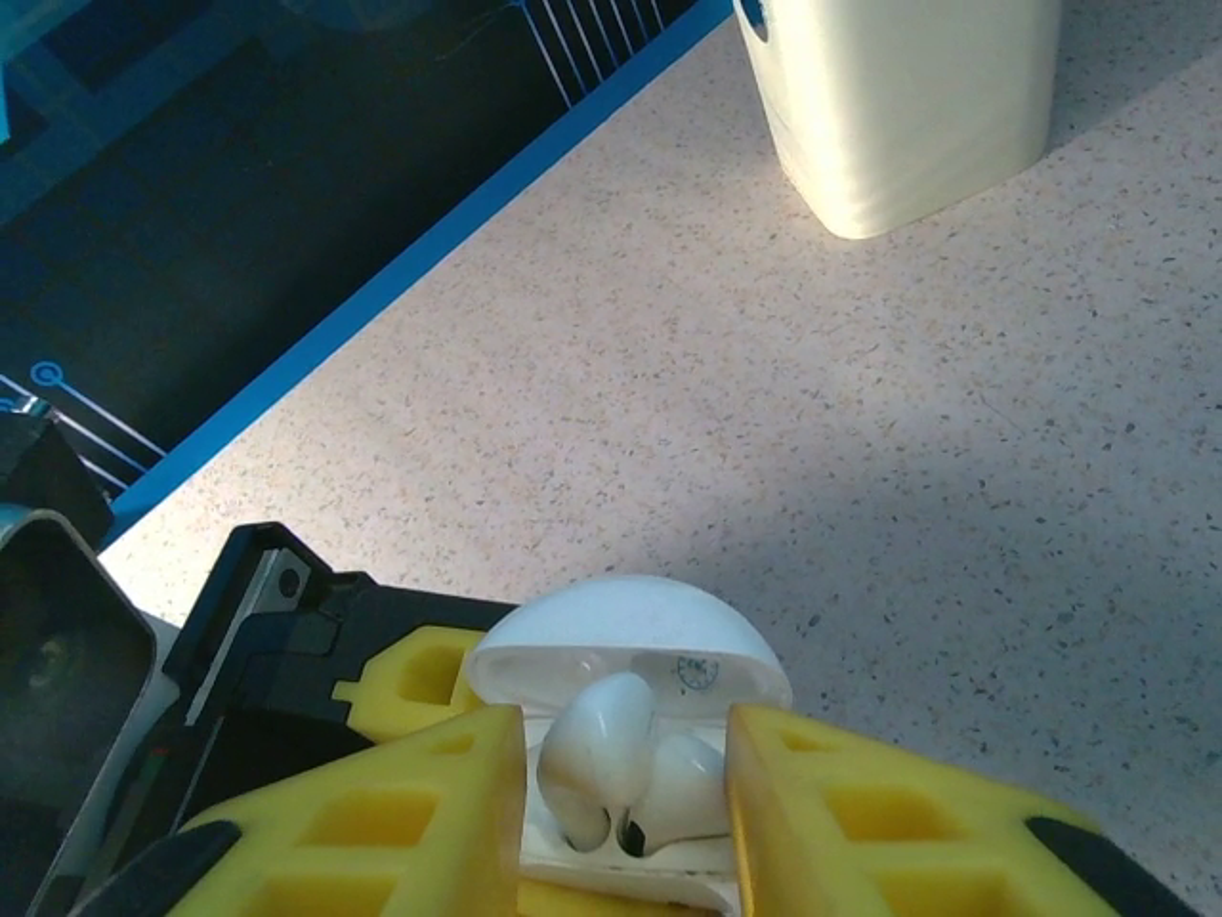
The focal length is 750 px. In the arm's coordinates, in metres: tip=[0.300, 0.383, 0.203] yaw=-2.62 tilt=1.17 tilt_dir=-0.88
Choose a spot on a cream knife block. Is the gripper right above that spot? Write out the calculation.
Cream knife block: at (898, 98)
Going straight down, the gripper lands at: (624, 744)
Error right in the image ≈ 0.095 m
Error up in the image ≈ 0.308 m
Image right, in the arm's axes = (cos(yaw), sin(yaw)) = (cos(-2.62), sin(-2.62)) = (-0.867, -0.498)
Image up, in the arm's axes = (-sin(yaw), cos(yaw)) = (0.498, -0.867)
Move = error right × image right + error up × image up = 0.095 × (-0.867, -0.498) + 0.308 × (0.498, -0.867) = (0.071, -0.314) m
Target = tip + move = (0.300, 0.383) + (0.071, -0.314) = (0.371, 0.069) m
Distance to move = √(0.071² + (-0.314)²) = 0.322 m
Lined up (within 0.02 m)? 0.322 ≥ 0.02, so no
